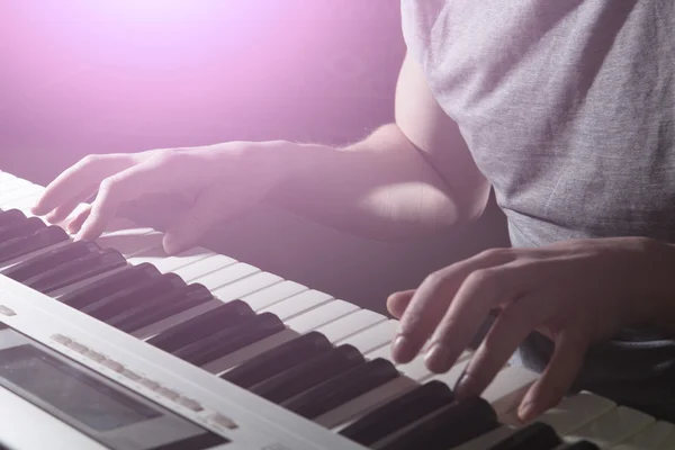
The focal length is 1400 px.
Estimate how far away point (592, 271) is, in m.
0.927
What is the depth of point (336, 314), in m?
1.030
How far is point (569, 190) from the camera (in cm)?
123.9
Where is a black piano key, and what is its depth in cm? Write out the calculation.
Pixel: (342, 388)
Opposite edges: (289, 410), (395, 367)
Apparent size = √((395 − 289)² + (410 − 367)²) = 114 px
True size ≈ 7.5 cm
Depth = focal length × true size / apparent size = 1400 × 7.5 / 114 = 92.1 cm
